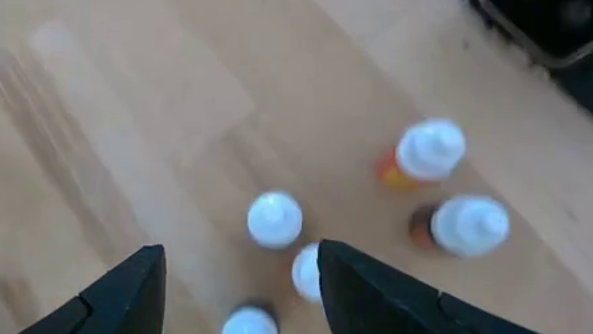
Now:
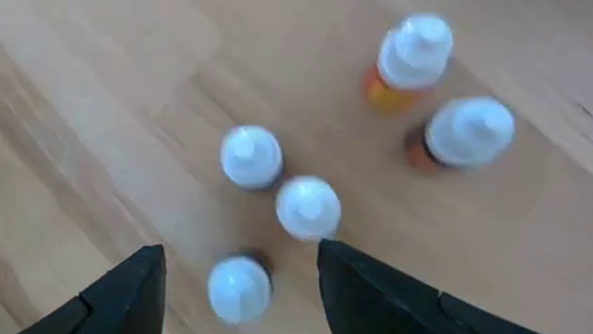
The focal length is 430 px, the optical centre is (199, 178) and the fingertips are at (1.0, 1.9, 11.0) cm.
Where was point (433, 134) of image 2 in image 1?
[438, 222]
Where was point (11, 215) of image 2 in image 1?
[37, 238]
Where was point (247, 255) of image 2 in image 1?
[260, 307]
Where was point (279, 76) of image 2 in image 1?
[304, 147]
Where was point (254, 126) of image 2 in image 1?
[281, 193]
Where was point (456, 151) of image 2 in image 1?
[456, 240]
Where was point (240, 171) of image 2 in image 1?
[264, 232]
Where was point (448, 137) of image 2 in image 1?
[450, 227]
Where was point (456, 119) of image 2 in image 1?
[459, 214]
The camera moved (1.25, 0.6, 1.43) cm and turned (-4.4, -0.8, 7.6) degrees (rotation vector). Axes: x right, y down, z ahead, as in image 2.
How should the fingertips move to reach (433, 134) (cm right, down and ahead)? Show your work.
In image 1: (438, 222)
Lens distortion: small
Corrected for the turn = (438, 222) rotated by (4.4, 0.8, -7.6) degrees = (447, 157)
Shift in y = 157 - 134 = 23 px
Pixels from centre = 157 - 178 = -21 px
Depth = (focal length * move down - pixels from centre * move ahead) / shift = (430 * 0.6 - (-21) * 1.43) / 23 = (258 - (-30.03)) / 23 = 288.03 / 23 = 12.5 cm
Right of the camera = (x - centre x) * depth / focal length = (433 - 199) * 12.5 / 430 = 6.8 cm
Down from the camera = (y - centre y) * depth / focal length = (134 - 178) * 12.5 / 430 = -1.3 cm
Offset = (right, down, depth) - fingertips = (6.8, -1.3, 12.5) - (1.0, 1.9, 11.0) = (5.8, -3.2, 1.5) cm
Would closing now pinch that exact spot? no
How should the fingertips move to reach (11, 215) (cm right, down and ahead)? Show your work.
In image 1: (37, 238)
Lens distortion: small
Corrected for the turn = (37, 238) rotated by (4.4, 0.8, -7.6) degrees = (52, 225)
Shift in x = 52 - 11 = 41 px
Pixels from centre = 52 - 199 = -147 px
Depth = (focal length * move right - pixels from centre * move ahead) / shift = (430 * 1.25 - (-147) * 1.43) / 41 = (537.5 - (-210.21)) / 41 = 747.71 / 41 = 18.2 cm
Right of the camera = (x - centre x) * depth / focal length = (11 - 199) * 18.2 / 430 = -8.0 cm
Down from the camera = (y - centre y) * depth / focal length = (215 - 178) * 18.2 / 430 = 1.6 cm
Offset = (right, down, depth) - fingertips = (-8.0, 1.6, 18.2) - (1.0, 1.9, 11.0) = (-9.0, -0.3, 7.2) cm
Would closing now pinch that exact spot? no
